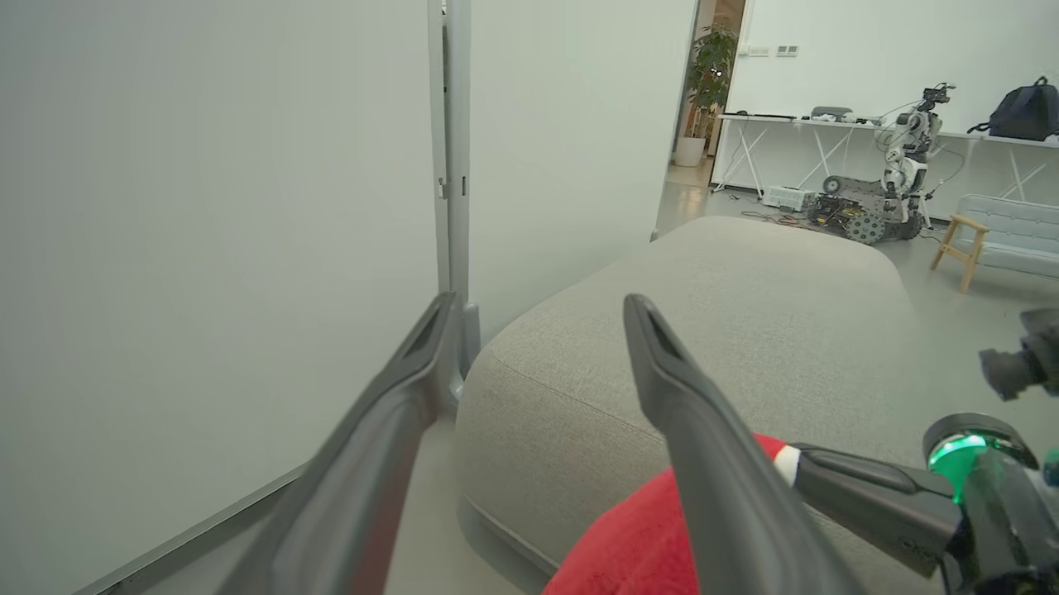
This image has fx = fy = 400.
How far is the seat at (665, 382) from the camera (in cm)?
60.2
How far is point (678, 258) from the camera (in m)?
0.789
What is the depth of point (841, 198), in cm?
265.8
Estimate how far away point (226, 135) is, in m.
0.437
